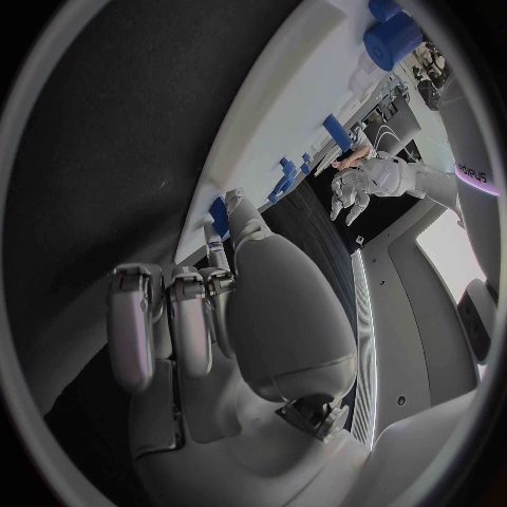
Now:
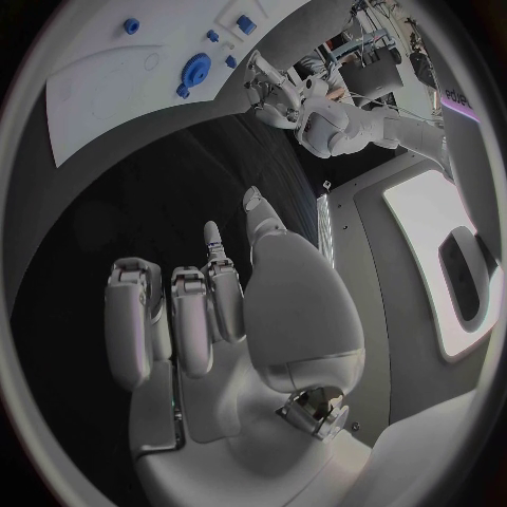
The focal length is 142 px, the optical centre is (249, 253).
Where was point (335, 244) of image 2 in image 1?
[373, 301]
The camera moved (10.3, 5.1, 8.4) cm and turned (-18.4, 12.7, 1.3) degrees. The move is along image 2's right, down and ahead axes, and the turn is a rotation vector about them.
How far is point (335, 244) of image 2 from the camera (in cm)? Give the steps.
Match in image 1: (373, 301)
Lens distortion: too large to triangulate
Estimated depth ≈ 183.2 cm
